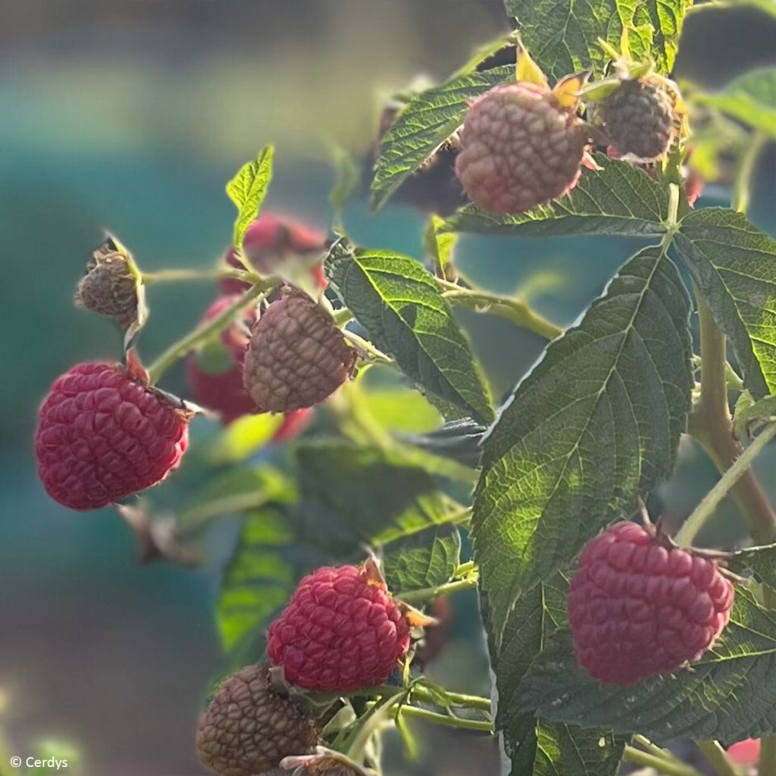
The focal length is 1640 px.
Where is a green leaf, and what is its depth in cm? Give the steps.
Pixel: (583, 430)
Opposite edges: (493, 622), (677, 271)
Size in pixels = √((677 - 493)² + (622 - 271)²) = 396 px
Actual size ≈ 4.7 cm
Depth = focal length × actual size / size in pixels = 1640 × 4.7 / 396 = 19.5 cm
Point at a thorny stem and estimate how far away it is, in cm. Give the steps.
Pixel: (207, 329)
Opposite edges: (148, 376), (276, 278)
Size in pixels = √((276 - 148)² + (376 - 278)²) = 161 px
Actual size ≈ 2.2 cm
Depth = focal length × actual size / size in pixels = 1640 × 2.2 / 161 = 22.4 cm
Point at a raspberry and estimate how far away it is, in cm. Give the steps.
Pixel: (643, 606)
Opposite edges: (570, 617), (733, 592)
Size in pixels = √((733 - 570)² + (617 - 592)²) = 165 px
Actual size ≈ 1.9 cm
Depth = focal length × actual size / size in pixels = 1640 × 1.9 / 165 = 18.9 cm
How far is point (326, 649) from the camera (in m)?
0.216
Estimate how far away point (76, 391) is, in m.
0.229
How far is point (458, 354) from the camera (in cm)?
20.0
